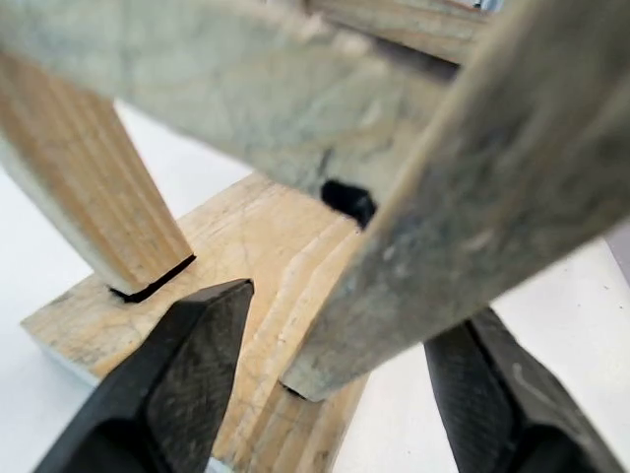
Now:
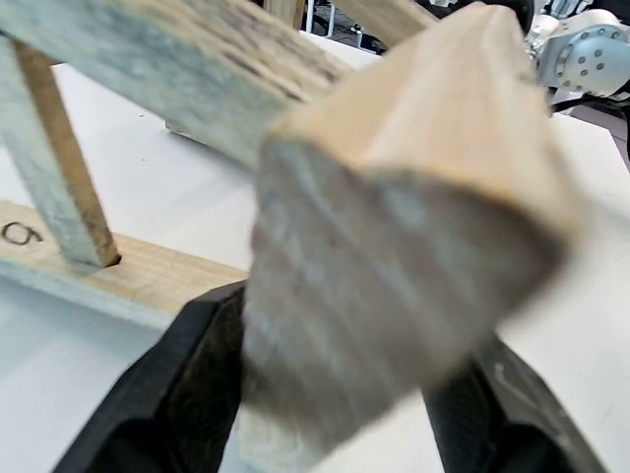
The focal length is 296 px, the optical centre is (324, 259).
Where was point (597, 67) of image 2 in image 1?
hidden
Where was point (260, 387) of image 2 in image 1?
moved
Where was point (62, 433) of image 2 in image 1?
out of view
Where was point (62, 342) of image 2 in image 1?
out of view
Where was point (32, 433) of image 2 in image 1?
out of view
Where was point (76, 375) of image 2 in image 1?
out of view
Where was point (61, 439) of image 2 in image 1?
out of view
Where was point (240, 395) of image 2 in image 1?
on the gripper
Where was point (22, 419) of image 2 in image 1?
out of view
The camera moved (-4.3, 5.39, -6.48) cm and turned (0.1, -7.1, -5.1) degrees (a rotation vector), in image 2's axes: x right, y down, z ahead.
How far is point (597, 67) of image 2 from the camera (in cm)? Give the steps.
Match in image 1: hidden, so can't triangulate
Depth: about 27.1 cm
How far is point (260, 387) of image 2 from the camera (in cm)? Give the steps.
Match in image 1: it moved, so can't triangulate
Depth: about 7.2 cm
